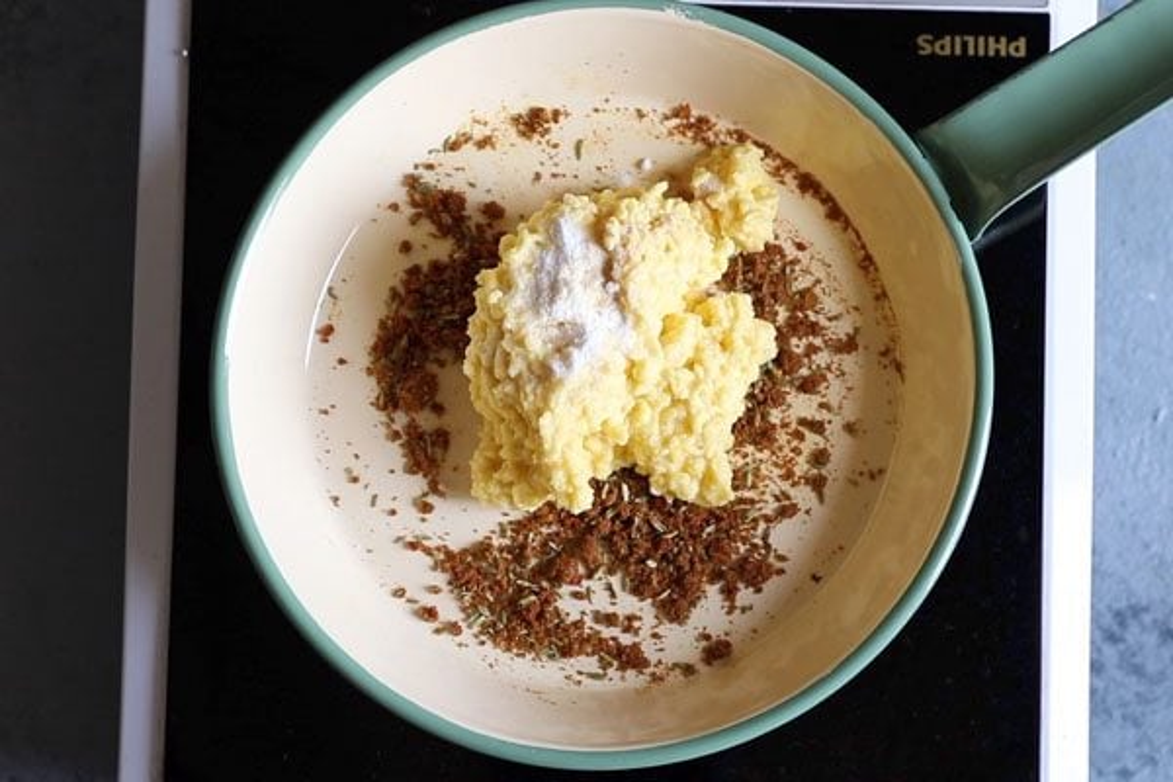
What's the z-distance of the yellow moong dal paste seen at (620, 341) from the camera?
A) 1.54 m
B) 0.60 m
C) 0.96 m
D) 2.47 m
B) 0.60 m
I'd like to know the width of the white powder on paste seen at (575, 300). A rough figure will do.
0.03 m.
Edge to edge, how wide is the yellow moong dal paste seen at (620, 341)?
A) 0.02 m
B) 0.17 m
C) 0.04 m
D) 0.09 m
D) 0.09 m
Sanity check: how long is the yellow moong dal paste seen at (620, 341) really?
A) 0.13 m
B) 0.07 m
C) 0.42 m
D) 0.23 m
A) 0.13 m
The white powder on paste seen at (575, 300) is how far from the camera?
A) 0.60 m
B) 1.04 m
A) 0.60 m
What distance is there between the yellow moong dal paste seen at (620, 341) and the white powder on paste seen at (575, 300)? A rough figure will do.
0.02 m.
